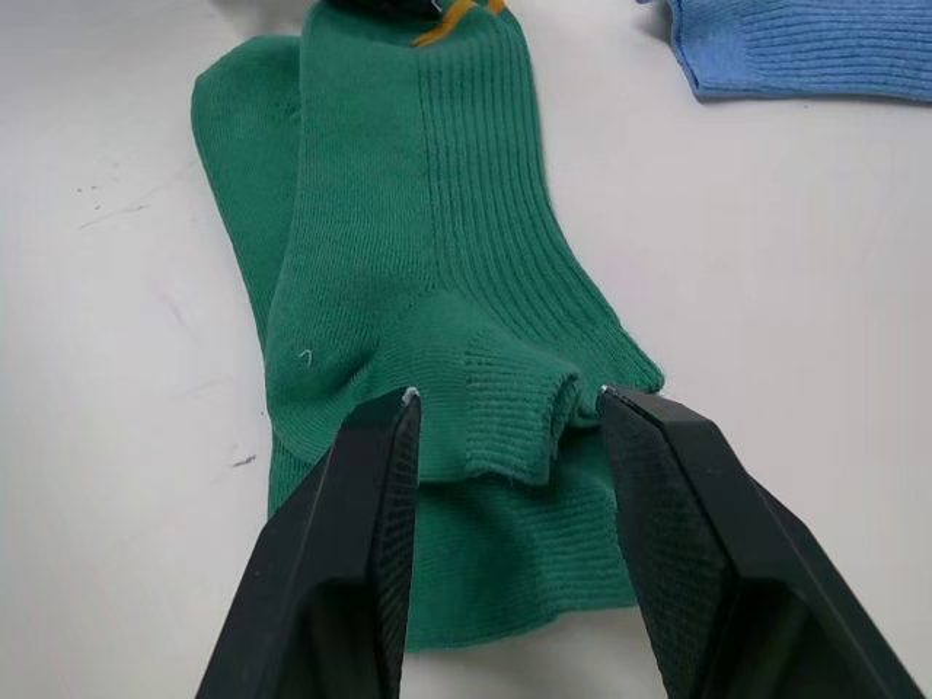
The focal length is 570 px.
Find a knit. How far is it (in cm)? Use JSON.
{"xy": [370, 149], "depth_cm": 17.4}
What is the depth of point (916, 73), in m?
0.205
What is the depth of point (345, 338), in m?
0.142
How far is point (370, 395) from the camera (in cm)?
13.5
